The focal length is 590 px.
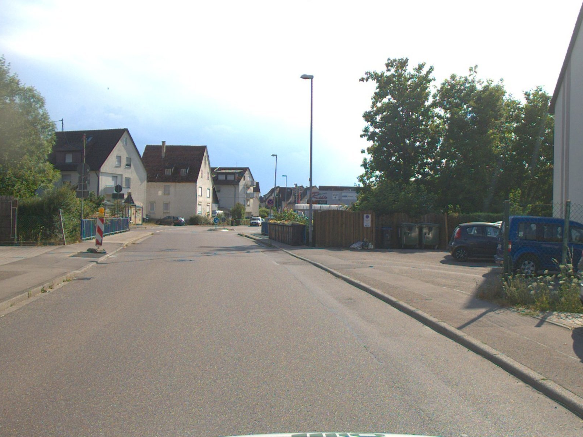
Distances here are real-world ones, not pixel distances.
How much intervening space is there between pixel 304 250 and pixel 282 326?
56.4 feet

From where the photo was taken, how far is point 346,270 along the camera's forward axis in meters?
16.9

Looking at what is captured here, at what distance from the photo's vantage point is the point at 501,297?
10.2 meters

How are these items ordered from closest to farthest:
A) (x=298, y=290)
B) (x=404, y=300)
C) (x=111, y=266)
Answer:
(x=404, y=300) < (x=298, y=290) < (x=111, y=266)

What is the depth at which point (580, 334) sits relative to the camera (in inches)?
297

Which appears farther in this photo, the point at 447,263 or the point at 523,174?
the point at 523,174

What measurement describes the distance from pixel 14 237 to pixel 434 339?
71.4 ft

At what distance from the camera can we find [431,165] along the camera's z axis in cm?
3988

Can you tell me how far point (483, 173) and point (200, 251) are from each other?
2052cm

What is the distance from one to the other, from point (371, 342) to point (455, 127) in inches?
1294

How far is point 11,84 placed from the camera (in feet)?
131

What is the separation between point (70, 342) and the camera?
7826 millimetres

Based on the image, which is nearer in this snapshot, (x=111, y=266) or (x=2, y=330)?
(x=2, y=330)

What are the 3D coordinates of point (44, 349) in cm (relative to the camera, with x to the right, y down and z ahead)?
(-311, 157, 752)

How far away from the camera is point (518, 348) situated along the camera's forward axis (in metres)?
6.97

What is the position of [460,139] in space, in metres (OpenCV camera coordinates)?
(11.03, -4.92, 38.24)

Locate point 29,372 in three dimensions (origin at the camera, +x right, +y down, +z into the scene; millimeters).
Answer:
(-2802, 1572, 6386)

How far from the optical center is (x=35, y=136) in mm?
34309

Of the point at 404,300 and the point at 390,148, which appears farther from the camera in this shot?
the point at 390,148

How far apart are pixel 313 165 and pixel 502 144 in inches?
762

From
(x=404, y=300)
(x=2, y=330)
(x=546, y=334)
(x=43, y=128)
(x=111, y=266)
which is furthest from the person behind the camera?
(x=43, y=128)

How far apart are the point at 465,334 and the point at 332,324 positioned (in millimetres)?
2098

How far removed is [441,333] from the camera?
822 centimetres
